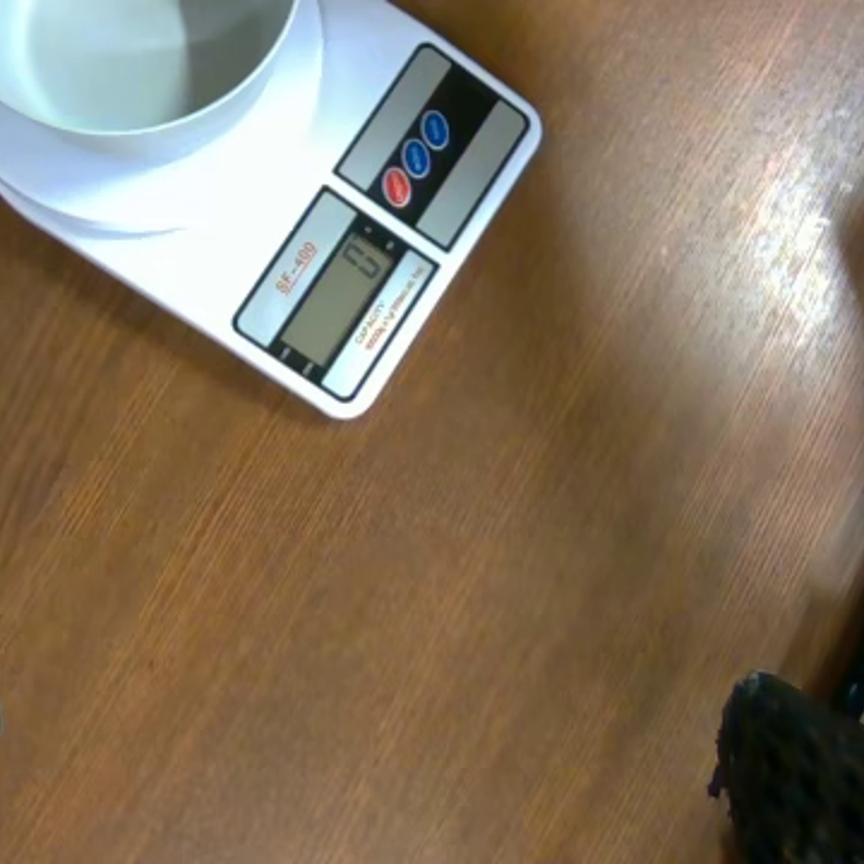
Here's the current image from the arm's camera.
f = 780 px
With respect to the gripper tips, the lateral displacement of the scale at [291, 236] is 3 centimetres left.
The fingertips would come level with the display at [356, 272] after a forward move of 23 centimetres.
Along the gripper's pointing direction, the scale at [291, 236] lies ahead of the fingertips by 23 centimetres.
